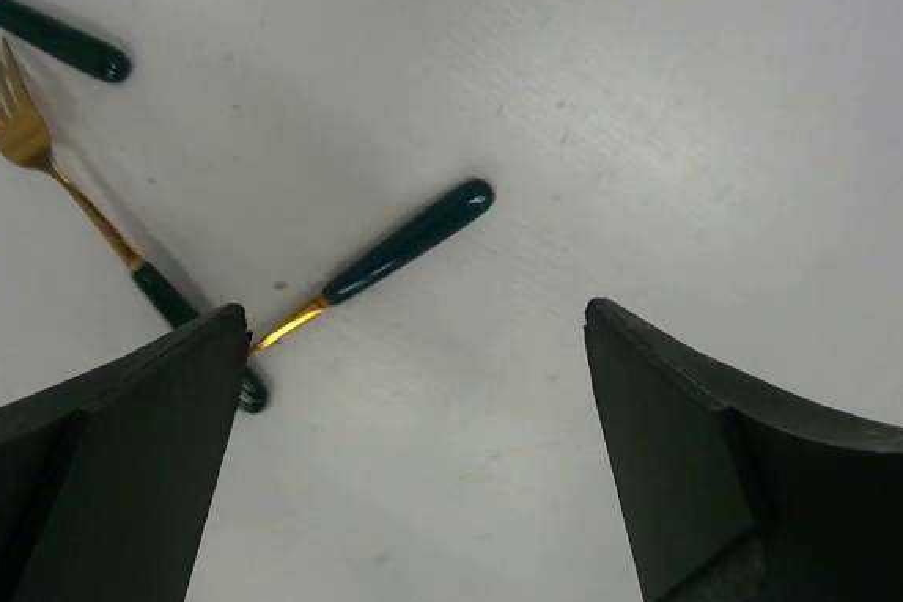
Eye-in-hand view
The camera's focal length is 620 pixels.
### how much do we shift the wrist sideways to center the fingers on the gold fork located at (16, 128)
Give it in m. Tell me briefly.
About 0.165 m left, I think.

### How far must the end effector move forward until its tips are level with the gold fork located at (16, 128)? Give it in m. Tell me briefly.
0.114 m or so.

